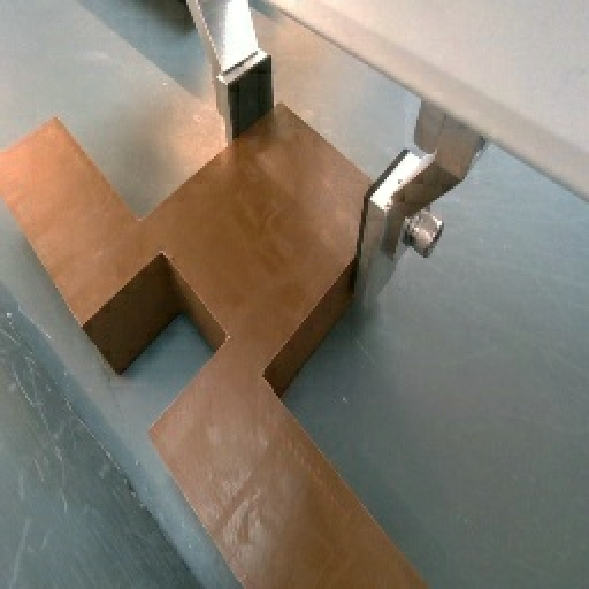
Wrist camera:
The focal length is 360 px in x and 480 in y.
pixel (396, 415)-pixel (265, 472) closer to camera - pixel (265, 472)
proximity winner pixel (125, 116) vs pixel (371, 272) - pixel (371, 272)
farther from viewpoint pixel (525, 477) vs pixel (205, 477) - pixel (525, 477)
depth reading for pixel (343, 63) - 21.4 cm
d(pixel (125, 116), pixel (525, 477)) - 21.8 cm
